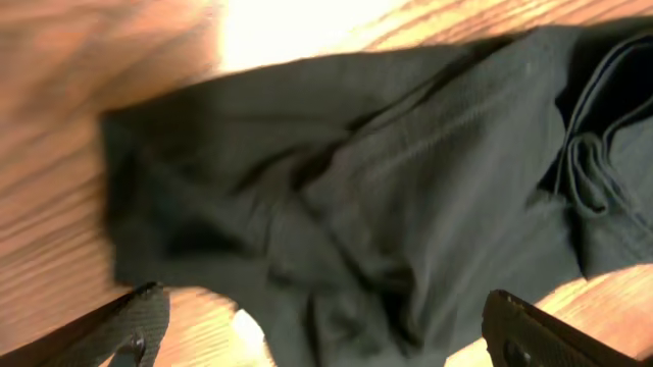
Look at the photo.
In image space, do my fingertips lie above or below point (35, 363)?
Above.
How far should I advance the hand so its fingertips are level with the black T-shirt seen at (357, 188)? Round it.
3 inches.
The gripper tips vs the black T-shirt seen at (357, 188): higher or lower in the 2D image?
Lower.
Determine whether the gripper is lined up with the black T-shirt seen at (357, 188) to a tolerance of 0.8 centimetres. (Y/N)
N.
